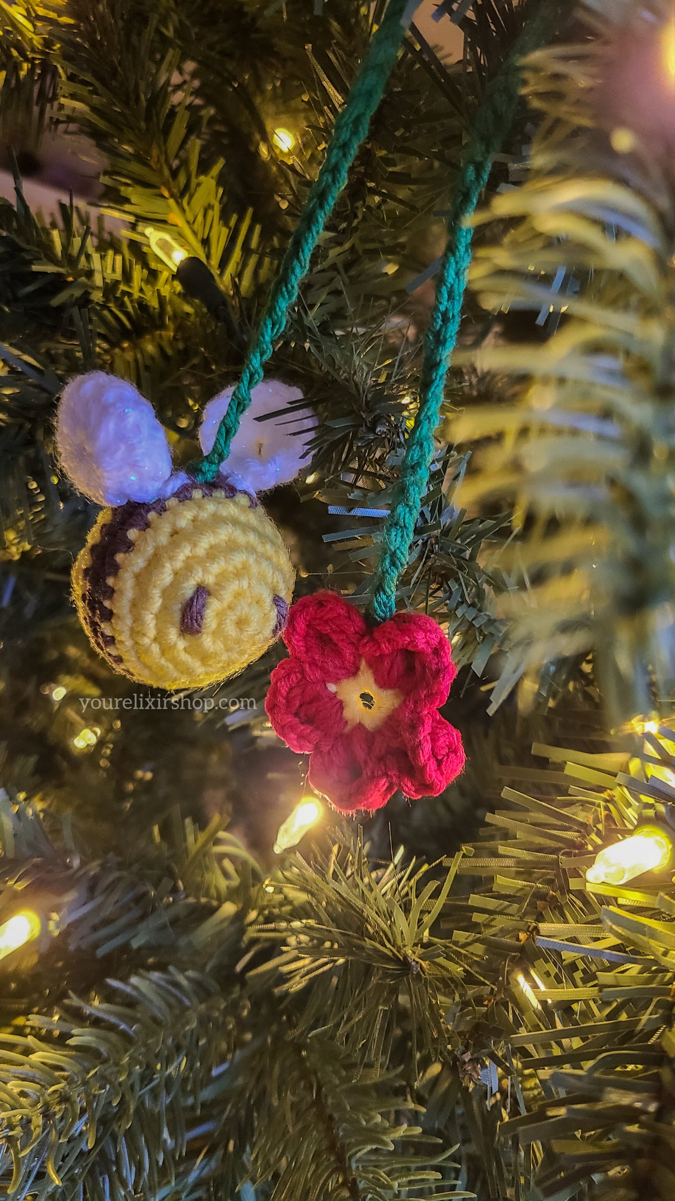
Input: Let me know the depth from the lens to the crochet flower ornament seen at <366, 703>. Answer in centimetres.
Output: Approx. 17.9 cm
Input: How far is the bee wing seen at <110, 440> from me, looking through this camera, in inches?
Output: Approx. 6.9 in
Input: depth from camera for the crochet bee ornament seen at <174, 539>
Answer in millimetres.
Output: Approx. 179 mm
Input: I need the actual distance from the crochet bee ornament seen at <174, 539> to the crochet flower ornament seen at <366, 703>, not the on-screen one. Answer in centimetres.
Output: Approx. 5.6 cm
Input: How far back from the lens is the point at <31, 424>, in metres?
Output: Approx. 0.225 m
